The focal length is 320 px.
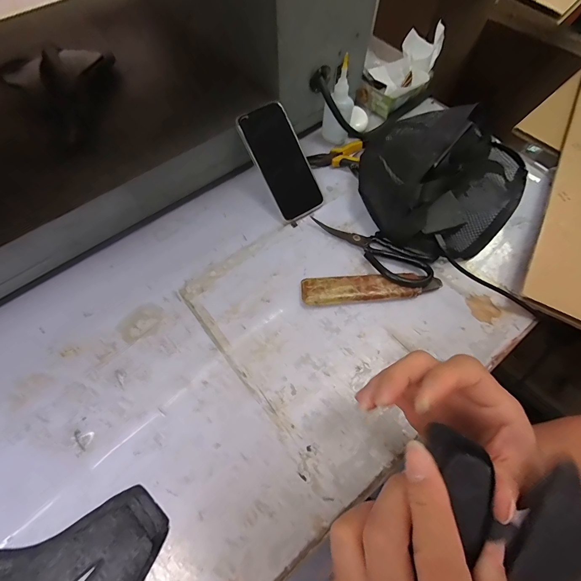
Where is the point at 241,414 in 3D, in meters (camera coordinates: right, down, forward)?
(-0.057, 0.147, 0.373)

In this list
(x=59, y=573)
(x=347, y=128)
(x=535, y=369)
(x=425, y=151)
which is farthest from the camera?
(x=535, y=369)

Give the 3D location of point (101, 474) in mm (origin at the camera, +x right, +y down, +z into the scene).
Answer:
(-206, 201, 344)

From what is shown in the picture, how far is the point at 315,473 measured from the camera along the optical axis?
346 millimetres

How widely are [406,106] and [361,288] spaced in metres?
0.396

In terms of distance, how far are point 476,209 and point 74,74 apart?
65.8 centimetres

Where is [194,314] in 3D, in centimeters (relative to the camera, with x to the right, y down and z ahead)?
(-12.9, 3.3, 42.6)

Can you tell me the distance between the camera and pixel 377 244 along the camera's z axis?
460mm

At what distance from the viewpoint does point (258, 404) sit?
0.377 m

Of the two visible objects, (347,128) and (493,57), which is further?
(493,57)

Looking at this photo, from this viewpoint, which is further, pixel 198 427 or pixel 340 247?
pixel 340 247

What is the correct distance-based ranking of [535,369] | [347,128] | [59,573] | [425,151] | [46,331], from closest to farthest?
[59,573], [46,331], [425,151], [347,128], [535,369]

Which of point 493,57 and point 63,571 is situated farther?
point 493,57

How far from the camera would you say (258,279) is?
0.450 meters

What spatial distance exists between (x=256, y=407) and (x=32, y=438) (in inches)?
10.16

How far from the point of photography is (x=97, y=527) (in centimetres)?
32.1

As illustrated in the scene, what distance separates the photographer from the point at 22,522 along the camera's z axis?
327 millimetres

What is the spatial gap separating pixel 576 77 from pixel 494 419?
75.4cm

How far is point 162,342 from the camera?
1.346 ft

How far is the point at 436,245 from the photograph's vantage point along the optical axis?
434 millimetres

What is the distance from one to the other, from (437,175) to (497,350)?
24.8cm

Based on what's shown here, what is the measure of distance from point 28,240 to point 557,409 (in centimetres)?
133.8

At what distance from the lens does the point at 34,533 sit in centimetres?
32.2
